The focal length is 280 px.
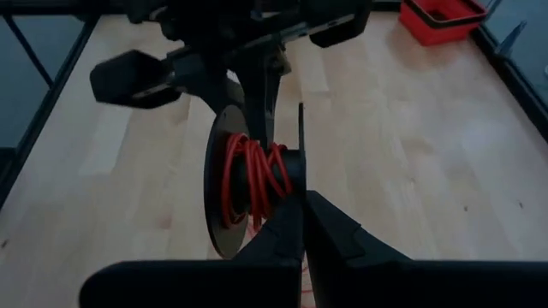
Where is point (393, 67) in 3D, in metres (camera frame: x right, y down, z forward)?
(0.202, -0.152, 0.478)

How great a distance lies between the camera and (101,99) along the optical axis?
18.5 centimetres

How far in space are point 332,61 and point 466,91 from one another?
223 millimetres

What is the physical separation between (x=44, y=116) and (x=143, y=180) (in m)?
0.199

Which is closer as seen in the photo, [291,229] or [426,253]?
[291,229]

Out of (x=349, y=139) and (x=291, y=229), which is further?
(x=349, y=139)

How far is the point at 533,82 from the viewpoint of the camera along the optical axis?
43.6cm

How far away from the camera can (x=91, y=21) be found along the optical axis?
52.8 cm

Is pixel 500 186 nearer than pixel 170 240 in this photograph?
No

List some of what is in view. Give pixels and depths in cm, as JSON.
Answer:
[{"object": "hub", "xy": [241, 182], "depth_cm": 11.2}]

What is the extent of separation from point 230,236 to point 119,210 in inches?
10.55

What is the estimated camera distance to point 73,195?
335mm

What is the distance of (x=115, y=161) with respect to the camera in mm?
362

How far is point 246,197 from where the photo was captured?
114mm

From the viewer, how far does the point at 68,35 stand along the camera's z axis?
0.515 m

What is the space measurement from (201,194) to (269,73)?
204 mm

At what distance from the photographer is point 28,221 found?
1.038 ft

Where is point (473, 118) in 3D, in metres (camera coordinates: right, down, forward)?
(0.299, -0.056, 0.418)
